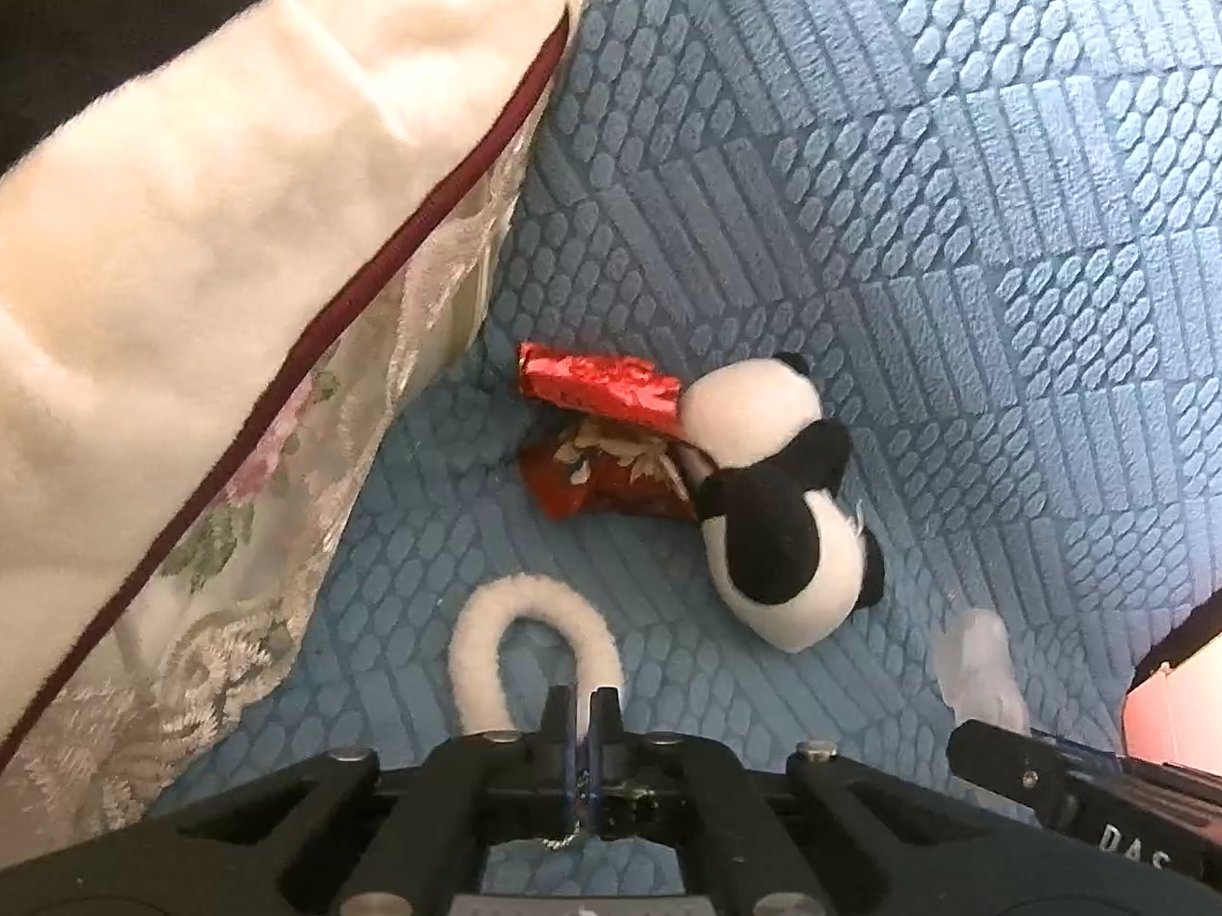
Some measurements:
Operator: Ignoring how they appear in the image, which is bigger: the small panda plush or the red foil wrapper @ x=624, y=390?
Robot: The small panda plush
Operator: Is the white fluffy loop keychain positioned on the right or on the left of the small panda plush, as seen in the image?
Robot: Left
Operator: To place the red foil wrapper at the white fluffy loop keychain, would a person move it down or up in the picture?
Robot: Down
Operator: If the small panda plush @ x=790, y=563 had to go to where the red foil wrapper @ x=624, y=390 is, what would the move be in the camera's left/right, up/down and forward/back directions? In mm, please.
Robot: Left 47 millimeters, up 57 millimeters, forward 34 millimeters
